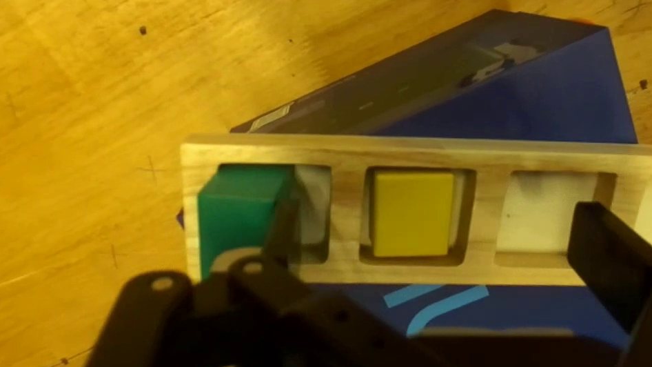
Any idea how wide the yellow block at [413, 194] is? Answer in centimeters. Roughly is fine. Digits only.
3
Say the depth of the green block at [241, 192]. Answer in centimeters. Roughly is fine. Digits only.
15
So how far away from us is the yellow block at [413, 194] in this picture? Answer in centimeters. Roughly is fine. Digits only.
17
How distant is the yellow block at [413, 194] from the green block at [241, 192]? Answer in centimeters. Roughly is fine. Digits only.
6
